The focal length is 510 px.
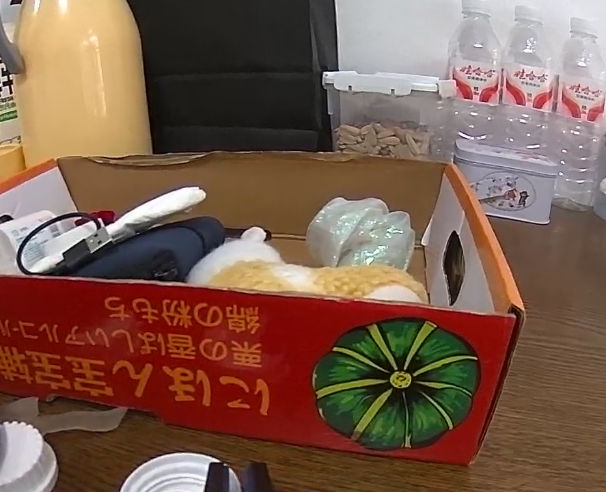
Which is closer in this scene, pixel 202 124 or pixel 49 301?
pixel 49 301

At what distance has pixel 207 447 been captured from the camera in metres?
0.189

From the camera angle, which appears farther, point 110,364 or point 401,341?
point 110,364

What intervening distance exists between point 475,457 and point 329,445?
0.060 m

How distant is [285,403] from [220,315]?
0.043 m

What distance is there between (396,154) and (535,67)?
204 mm

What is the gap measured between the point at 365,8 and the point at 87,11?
0.320m

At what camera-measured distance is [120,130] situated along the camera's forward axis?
18.79 inches

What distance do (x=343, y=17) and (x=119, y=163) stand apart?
35.0 cm

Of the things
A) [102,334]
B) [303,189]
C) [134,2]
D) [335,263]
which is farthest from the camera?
[134,2]

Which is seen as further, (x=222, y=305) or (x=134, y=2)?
(x=134, y=2)

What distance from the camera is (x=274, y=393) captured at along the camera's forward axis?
18.2 cm

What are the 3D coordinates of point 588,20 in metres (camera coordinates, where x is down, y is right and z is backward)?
(-0.287, 0.343, -0.497)

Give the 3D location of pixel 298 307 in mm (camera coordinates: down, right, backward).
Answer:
(20, -2, -165)

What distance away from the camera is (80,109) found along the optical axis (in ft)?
1.468

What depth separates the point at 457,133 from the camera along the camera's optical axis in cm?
53.2

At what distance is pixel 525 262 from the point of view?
385 mm

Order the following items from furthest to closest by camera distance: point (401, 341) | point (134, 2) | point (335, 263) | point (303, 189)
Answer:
point (134, 2) → point (303, 189) → point (335, 263) → point (401, 341)

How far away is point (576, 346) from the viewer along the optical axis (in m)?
0.270

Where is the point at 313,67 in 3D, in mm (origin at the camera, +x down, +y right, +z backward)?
(-185, 14, -504)

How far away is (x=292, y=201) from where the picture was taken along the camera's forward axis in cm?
38.4

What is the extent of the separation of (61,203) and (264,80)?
0.248m

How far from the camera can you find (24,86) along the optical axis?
1.420 feet
